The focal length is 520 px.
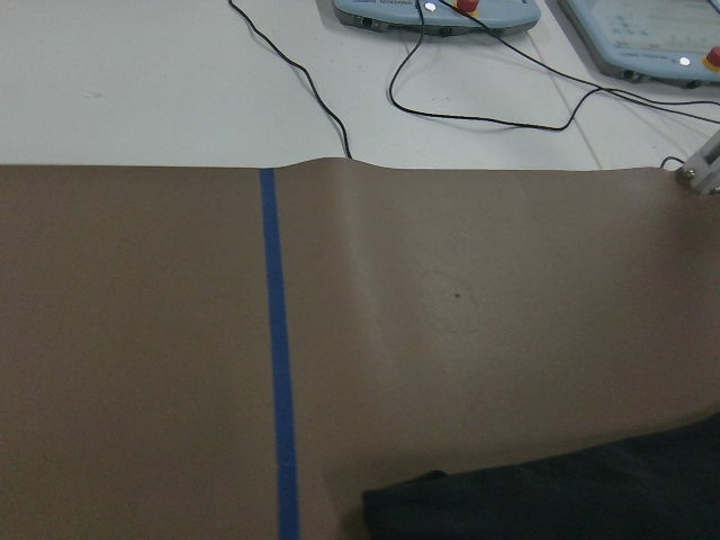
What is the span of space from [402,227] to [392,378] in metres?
0.116

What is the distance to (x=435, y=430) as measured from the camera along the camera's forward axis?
29.9 cm

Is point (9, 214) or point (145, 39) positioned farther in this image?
point (145, 39)

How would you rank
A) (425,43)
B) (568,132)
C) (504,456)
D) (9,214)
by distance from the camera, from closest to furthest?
(504,456) → (9,214) → (568,132) → (425,43)

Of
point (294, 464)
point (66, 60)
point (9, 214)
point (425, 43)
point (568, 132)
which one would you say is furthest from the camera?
point (425, 43)

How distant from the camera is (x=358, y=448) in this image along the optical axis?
11.22 inches

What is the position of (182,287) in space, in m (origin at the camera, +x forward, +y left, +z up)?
(0.316, 0.107, -0.009)

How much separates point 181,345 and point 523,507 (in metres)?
0.209

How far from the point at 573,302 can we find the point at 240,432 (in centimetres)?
24.1

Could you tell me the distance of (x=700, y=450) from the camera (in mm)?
314

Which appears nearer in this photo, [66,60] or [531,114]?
[66,60]

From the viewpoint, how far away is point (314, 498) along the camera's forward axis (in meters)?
0.267

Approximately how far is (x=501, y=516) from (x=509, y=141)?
0.461 m

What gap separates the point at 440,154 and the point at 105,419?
44.0 centimetres

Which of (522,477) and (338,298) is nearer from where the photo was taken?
(522,477)

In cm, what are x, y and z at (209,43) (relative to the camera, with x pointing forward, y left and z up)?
(61.3, 17.7, 26.9)

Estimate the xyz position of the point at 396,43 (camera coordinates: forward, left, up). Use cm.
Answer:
(68.8, -4.7, 30.2)

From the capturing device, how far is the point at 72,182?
34.2 cm

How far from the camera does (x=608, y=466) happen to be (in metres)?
0.301

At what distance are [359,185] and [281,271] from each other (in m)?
0.096

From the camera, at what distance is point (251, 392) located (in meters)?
0.290

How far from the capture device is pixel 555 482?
0.965 ft

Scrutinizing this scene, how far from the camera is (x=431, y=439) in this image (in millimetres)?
296
